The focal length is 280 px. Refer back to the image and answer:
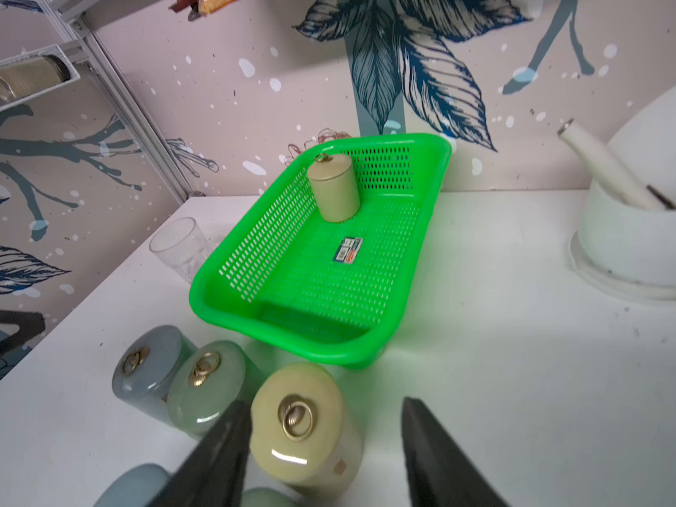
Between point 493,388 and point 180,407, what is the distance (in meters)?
0.291

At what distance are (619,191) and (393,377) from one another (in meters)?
0.266

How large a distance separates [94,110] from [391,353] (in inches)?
30.63

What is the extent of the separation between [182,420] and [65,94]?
694mm

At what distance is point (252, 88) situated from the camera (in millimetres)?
553

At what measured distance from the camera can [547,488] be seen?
0.228m

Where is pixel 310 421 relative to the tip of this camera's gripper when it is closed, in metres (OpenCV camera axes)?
(-0.016, 0.063, 0.110)

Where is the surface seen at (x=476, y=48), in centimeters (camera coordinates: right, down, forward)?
(19.5, -27.0, 41.0)

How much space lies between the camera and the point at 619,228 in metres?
0.272

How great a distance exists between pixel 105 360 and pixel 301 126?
513mm

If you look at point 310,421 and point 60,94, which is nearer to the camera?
point 310,421

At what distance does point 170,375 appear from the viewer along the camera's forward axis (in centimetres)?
28.4

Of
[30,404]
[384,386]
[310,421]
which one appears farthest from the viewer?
[30,404]

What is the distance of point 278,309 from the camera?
1.360 ft

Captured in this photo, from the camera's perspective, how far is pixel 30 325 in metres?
0.221

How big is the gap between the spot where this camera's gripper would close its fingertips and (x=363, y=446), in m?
0.216

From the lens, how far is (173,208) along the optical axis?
79.0cm

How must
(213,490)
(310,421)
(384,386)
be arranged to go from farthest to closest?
(384,386) → (310,421) → (213,490)

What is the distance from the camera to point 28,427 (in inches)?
14.90

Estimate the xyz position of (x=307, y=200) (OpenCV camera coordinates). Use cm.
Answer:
(-5.8, -9.3, 53.1)

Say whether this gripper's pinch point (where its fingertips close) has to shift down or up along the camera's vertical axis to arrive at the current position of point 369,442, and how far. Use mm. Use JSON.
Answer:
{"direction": "down", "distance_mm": 118}

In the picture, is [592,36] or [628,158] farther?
[592,36]

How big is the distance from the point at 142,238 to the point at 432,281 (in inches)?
28.55

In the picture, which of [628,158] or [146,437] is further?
[146,437]

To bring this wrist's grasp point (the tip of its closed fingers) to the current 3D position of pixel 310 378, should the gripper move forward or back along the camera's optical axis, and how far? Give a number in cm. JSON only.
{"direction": "forward", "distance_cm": 13.6}

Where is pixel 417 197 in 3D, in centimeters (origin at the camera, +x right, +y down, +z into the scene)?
(13.6, -9.2, 50.2)

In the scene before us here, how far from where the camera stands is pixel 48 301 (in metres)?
0.556
